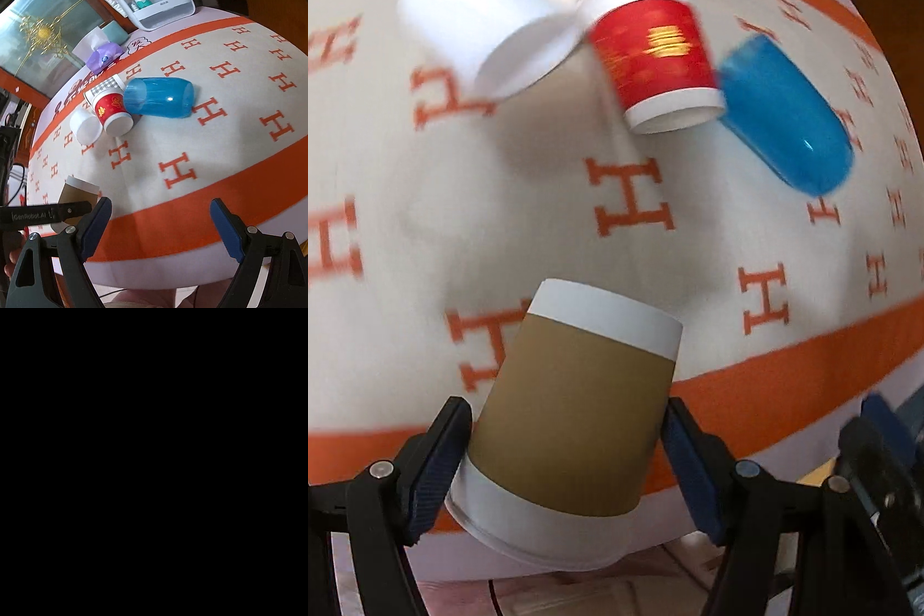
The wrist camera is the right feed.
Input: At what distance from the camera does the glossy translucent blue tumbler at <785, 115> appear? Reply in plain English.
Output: 0.163 m.
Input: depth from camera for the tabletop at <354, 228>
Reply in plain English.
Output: Depth: 0.140 m.
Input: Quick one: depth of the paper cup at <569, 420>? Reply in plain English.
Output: The paper cup at <569, 420> sits about 0.088 m away.
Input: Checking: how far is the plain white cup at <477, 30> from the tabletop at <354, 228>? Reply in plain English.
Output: About 0.122 m apart.
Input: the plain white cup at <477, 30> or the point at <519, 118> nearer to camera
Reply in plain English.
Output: The plain white cup at <477, 30> is closer to the camera.
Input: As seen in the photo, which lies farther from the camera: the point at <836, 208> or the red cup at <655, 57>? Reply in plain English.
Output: I think the point at <836, 208>.
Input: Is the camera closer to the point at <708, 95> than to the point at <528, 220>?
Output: yes
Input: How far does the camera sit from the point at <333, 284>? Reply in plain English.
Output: It's about 0.138 m away.
